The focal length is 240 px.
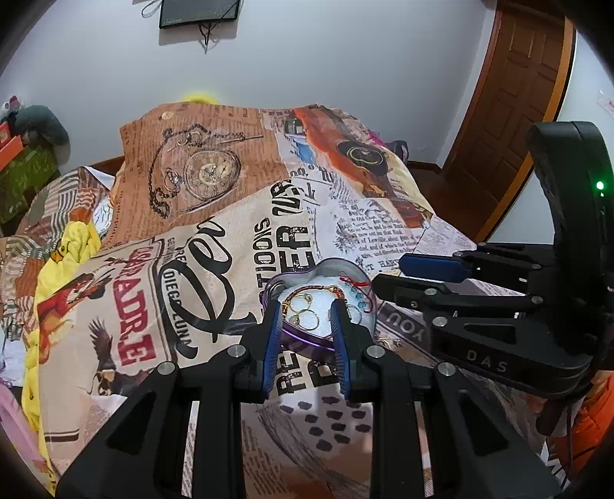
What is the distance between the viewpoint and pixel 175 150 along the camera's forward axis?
42.7 centimetres

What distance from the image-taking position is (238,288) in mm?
232

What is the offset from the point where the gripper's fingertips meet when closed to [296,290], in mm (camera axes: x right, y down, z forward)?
(-10, 5, 81)

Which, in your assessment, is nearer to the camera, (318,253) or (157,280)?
(157,280)

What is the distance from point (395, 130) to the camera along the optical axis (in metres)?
1.599

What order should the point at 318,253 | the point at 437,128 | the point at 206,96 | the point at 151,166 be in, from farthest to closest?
the point at 437,128, the point at 206,96, the point at 151,166, the point at 318,253

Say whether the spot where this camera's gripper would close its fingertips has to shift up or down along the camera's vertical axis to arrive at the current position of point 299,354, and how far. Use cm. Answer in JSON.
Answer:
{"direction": "down", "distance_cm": 5.5}

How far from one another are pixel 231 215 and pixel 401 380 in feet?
0.985

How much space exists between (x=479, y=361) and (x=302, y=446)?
0.129m

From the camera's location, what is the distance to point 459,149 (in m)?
1.666

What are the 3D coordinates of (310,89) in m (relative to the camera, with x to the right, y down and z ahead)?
(0.018, -0.953, 1.196)

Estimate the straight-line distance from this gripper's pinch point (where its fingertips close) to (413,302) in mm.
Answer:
62

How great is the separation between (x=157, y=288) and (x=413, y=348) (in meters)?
0.262

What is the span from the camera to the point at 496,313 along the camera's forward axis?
8.1cm

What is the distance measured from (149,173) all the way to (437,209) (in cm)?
177.5

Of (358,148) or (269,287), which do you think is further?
(358,148)

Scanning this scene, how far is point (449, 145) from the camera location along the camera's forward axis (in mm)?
1772

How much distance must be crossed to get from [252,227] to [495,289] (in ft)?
1.181

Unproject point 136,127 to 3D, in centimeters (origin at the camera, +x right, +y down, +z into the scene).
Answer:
(-42.0, -29.5, 40.8)

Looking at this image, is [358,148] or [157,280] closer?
[157,280]

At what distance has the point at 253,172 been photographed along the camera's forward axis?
457 mm

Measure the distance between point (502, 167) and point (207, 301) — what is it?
2037mm

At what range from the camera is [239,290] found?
0.230m

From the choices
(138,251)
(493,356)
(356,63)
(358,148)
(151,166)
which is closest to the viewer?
(493,356)

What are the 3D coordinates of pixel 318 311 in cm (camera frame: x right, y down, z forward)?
(0.9, 5.5, 19.6)

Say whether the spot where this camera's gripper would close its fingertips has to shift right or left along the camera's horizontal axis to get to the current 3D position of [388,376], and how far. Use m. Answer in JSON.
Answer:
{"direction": "right", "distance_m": 0.026}

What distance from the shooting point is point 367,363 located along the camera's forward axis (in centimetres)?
7.3
